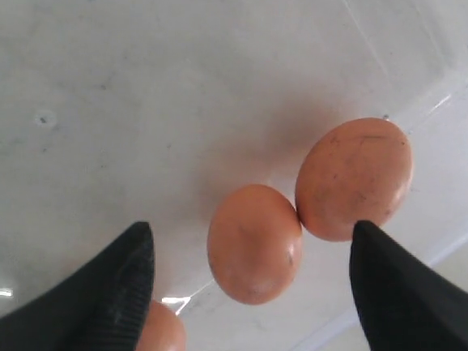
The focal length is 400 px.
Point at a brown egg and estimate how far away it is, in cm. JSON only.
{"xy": [355, 173], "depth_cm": 14.9}
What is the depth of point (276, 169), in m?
0.191
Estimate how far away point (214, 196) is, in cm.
18.9
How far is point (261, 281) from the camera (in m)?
0.152
